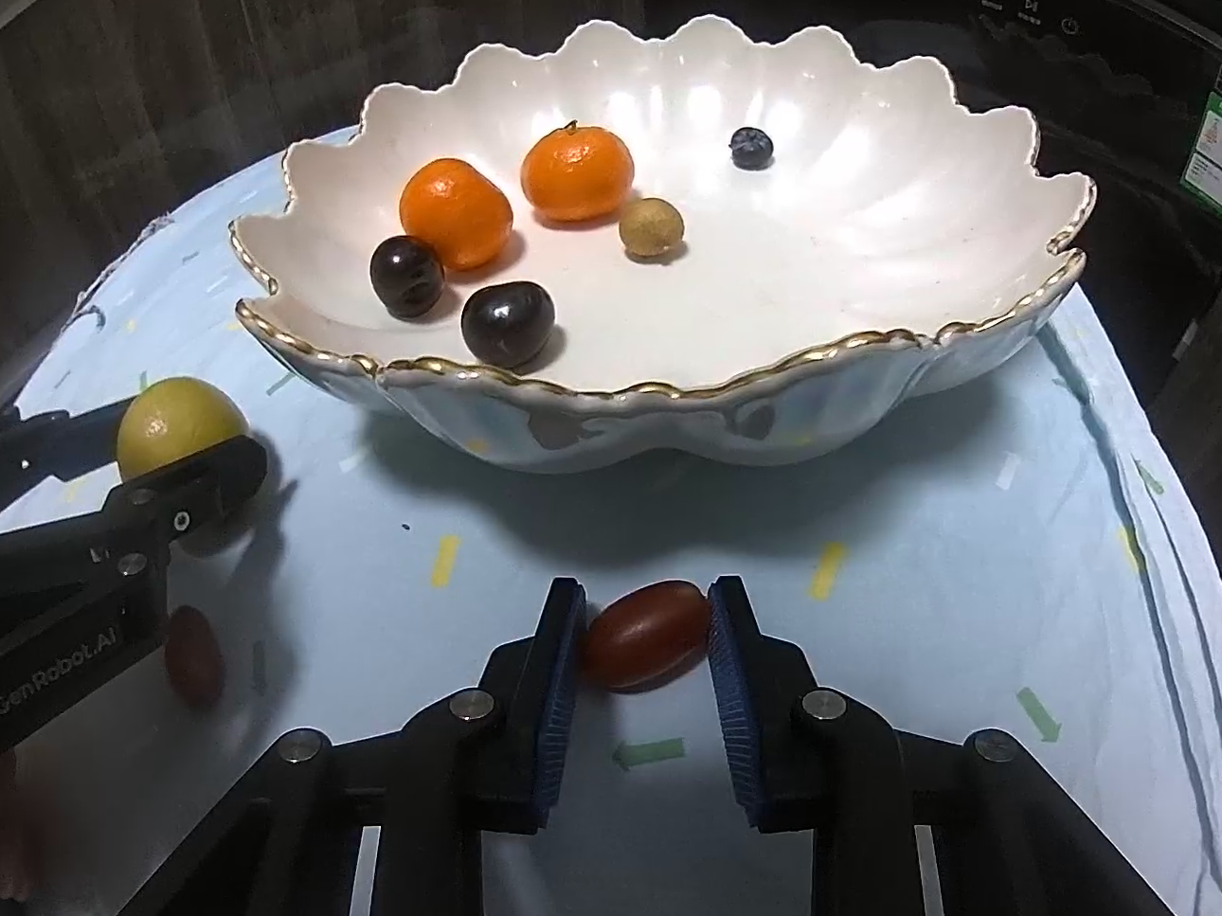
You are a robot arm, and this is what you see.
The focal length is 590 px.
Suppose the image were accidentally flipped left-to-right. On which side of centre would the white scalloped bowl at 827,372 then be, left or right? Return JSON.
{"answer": "left"}
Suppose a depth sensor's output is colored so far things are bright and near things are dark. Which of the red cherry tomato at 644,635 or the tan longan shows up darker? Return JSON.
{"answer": "the red cherry tomato"}
